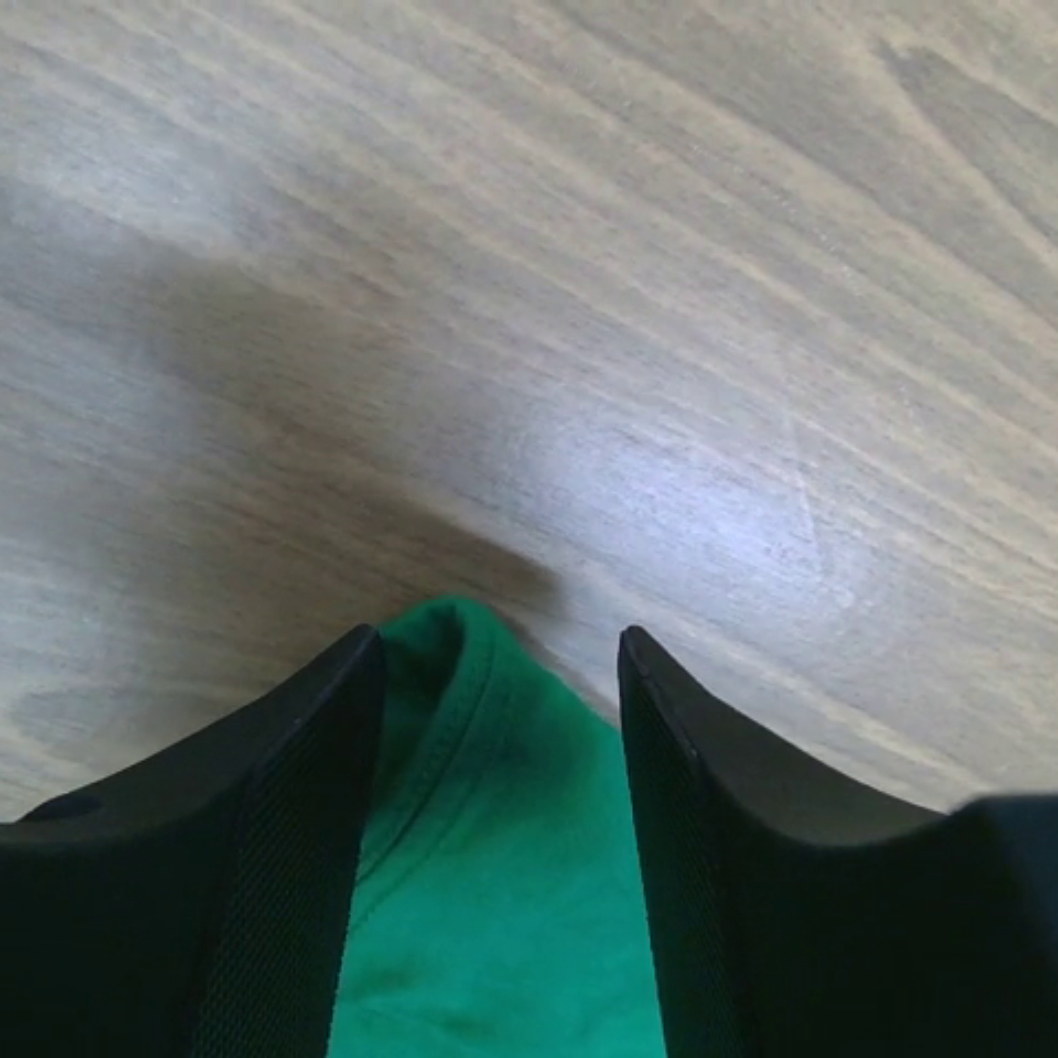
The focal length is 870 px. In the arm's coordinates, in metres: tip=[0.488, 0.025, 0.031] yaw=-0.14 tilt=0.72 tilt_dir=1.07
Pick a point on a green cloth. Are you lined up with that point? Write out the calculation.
Green cloth: at (499, 937)
Where the gripper would land if lowered vertically: (495, 648)
Offset right in the image ≈ 0.000 m
Offset up in the image ≈ -0.060 m
Image right, in the arm's axes = (cos(yaw), sin(yaw)) = (cos(-0.14), sin(-0.14)) = (0.990, -0.140)
Image up, in the arm's axes = (-sin(yaw), cos(yaw)) = (0.140, 0.990)
Move = offset right × image right + offset up × image up = 0.000 × (0.990, -0.140) + (-0.060) × (0.140, 0.990) = (-0.008, -0.059) m
Goal = tip + move = (0.488, 0.025) + (-0.008, -0.059) = (0.480, -0.034) m
Distance to move = √((-0.008)² + (-0.059)²) = 0.060 m
Lined up (within 0.02 m)? 0.060 ≥ 0.02, so no
